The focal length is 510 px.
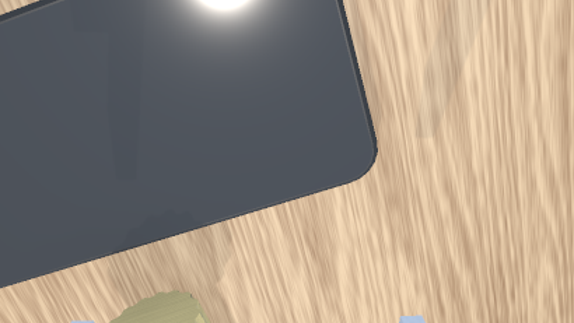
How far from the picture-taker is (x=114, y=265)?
0.165 metres

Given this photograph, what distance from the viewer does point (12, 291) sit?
0.547 ft

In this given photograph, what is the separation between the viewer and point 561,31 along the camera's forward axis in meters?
0.146

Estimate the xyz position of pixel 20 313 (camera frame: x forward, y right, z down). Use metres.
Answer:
(0.171, -0.094, 0.054)

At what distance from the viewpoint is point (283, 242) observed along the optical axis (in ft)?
0.546

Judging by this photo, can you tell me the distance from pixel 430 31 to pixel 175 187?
3.29 inches

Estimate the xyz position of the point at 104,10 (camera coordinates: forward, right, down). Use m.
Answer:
(0.127, -0.046, -0.038)

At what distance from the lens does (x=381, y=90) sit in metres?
0.149

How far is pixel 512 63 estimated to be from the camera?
14.9 cm

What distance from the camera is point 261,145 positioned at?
0.471 feet

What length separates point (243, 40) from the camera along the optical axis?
5.20 inches

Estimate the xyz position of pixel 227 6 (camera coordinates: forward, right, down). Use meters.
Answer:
(0.129, -0.015, -0.039)

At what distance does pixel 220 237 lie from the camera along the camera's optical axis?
0.164 metres
